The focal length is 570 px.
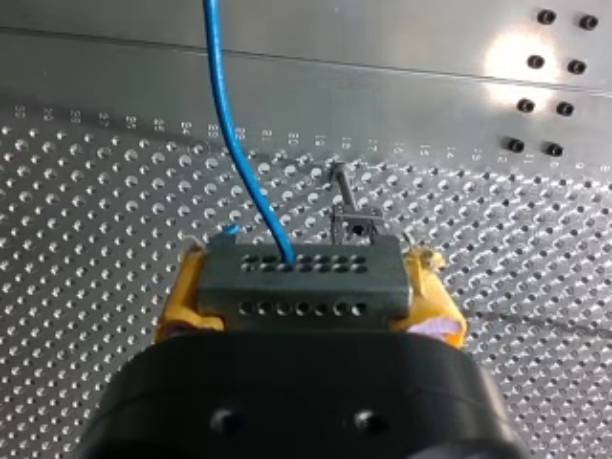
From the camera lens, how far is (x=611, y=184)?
44.6 centimetres

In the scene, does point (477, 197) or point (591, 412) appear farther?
point (591, 412)

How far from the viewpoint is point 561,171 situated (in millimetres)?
442

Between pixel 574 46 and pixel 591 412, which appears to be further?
pixel 591 412

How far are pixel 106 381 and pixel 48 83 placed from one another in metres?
0.255

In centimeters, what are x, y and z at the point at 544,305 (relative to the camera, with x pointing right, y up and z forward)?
(20.0, -6.3, 48.3)

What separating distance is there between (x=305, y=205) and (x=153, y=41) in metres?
0.161

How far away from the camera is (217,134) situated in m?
0.427

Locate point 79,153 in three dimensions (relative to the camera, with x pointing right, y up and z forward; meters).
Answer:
(-0.169, 0.056, 0.429)

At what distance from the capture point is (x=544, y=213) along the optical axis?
45.4 centimetres

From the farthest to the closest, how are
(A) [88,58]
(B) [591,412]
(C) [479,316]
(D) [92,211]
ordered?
(B) [591,412] > (C) [479,316] > (D) [92,211] > (A) [88,58]

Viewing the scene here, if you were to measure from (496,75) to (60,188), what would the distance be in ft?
1.097

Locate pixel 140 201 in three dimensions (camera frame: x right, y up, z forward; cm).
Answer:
(-12.8, 2.1, 44.3)

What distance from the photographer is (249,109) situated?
0.420m

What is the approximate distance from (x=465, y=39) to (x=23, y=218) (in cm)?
35.7

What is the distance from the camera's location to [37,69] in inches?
16.01

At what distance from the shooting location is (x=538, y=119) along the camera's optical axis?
427 millimetres

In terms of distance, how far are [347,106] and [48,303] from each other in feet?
0.957

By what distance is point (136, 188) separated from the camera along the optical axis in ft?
1.440

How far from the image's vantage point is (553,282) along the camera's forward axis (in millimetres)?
475

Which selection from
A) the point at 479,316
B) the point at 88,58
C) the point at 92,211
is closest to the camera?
the point at 88,58
